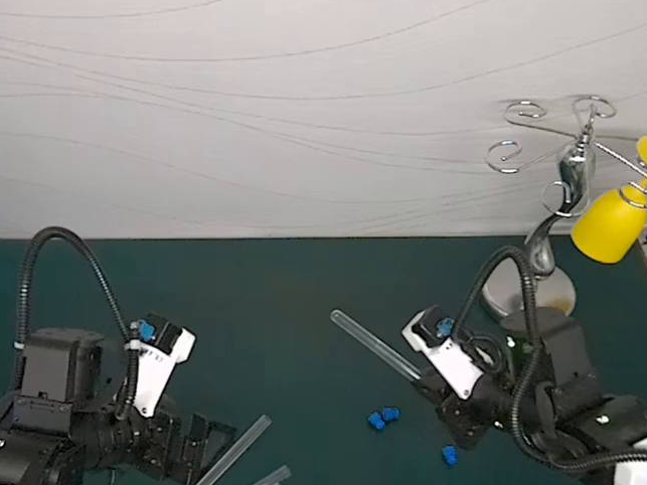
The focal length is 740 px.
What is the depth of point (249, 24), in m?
0.95
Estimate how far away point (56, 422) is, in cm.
59.9
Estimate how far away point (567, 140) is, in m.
0.94
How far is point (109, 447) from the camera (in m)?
0.65
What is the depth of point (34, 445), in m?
0.56
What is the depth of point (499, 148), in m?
0.96
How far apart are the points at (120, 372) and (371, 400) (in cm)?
30.7
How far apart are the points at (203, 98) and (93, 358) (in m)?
0.56
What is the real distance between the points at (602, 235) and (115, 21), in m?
0.73
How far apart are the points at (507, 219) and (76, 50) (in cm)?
72.9
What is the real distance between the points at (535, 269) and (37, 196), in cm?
79.6
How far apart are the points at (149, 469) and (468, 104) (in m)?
0.69
